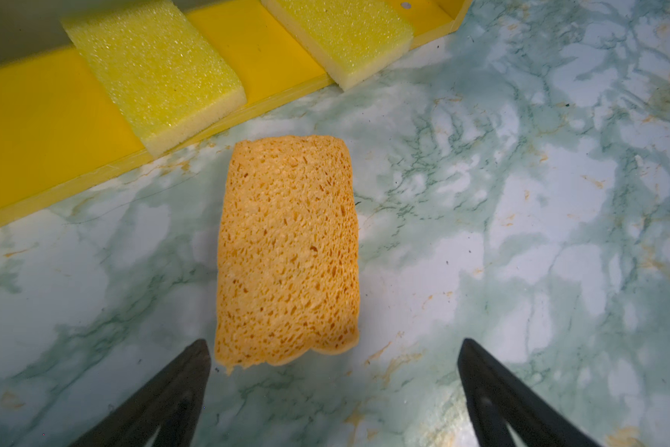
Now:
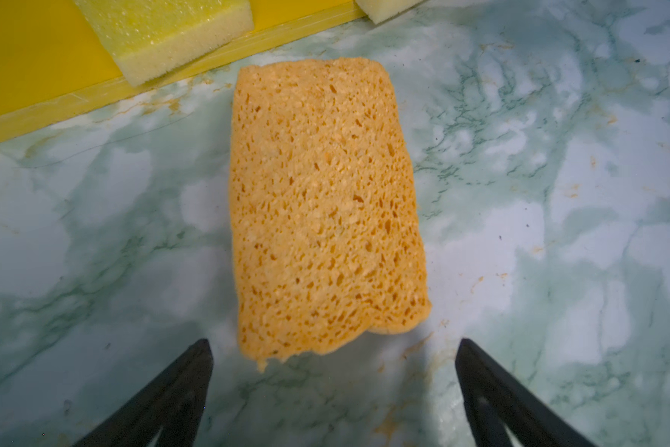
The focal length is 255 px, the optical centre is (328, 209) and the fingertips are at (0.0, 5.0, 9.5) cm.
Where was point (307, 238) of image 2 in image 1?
[272, 277]
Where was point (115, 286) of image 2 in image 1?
[143, 314]
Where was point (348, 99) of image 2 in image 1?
[315, 168]
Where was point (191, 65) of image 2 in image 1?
[198, 134]
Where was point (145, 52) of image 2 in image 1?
[164, 133]
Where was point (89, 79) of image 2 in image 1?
[120, 153]
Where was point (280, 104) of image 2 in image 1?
[263, 171]
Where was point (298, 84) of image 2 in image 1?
[278, 155]
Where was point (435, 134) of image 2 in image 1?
[395, 178]
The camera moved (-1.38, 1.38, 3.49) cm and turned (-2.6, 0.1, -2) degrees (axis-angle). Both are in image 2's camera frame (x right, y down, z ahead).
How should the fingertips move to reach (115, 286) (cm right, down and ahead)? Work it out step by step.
Match in image 1: (143, 314)
Lens distortion: small
Without the rotation = (143, 314) rotated by (2.6, -0.1, 2) degrees = (142, 294)
Parallax in x = 142 - 115 = 27 px
Pixels from centre = 142 - 328 = -186 px
Depth = (focal length × move right - pixels from centre × move ahead) / parallax = (255 × (-1.38) - (-186) × 3.49) / 27 = (-351.9 - (-649.14)) / 27 = 297.24 / 27 = 11.0 cm
Right of the camera ≈ -9.3 cm
Down from the camera ≈ 3.2 cm
Offset = (right, down, depth) - fingertips = (-9.3, 3.2, 11.0) - (0.0, 5.0, 9.5) = (-9.3, -1.8, 1.5) cm
Between the fingers? no
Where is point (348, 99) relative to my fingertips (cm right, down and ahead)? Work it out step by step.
Match in image 1: (315, 168)
Lens distortion: small, but non-square pixels can throw off triangulation
Depth ≈ 11.3 cm
Right of the camera ≈ 0.9 cm
Down from the camera ≈ -4.6 cm
Offset = (right, down, depth) - fingertips = (0.9, -4.6, 11.3) - (0.0, 5.0, 9.5) = (0.9, -9.6, 1.8) cm
Between the fingers? no
